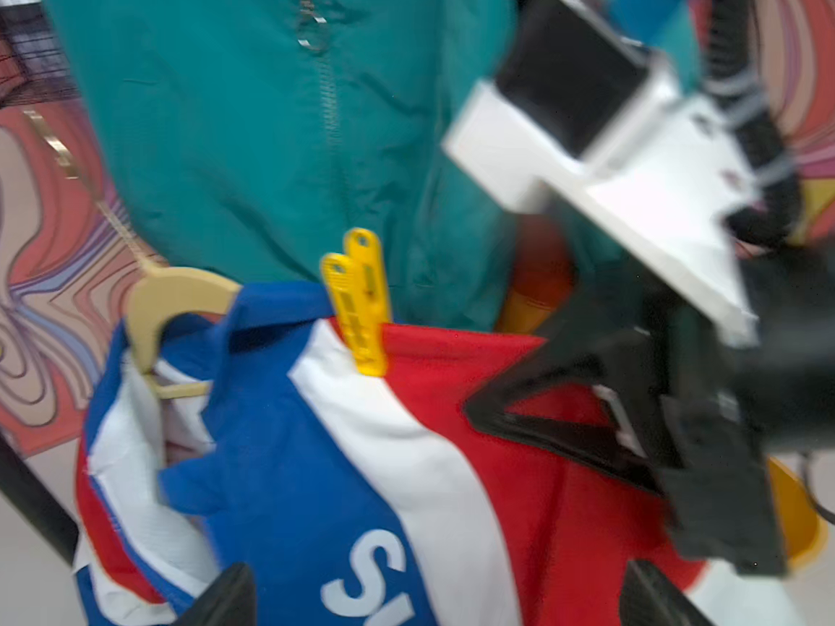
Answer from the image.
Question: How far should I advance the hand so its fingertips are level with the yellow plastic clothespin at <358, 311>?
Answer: approximately 11.2 centimetres

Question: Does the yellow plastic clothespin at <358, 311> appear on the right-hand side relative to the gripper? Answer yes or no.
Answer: no

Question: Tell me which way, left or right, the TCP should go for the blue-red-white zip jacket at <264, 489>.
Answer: left

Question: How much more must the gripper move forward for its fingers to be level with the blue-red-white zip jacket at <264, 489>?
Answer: approximately 10.1 centimetres

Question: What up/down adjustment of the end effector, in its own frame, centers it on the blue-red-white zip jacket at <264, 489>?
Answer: 7.6 centimetres down

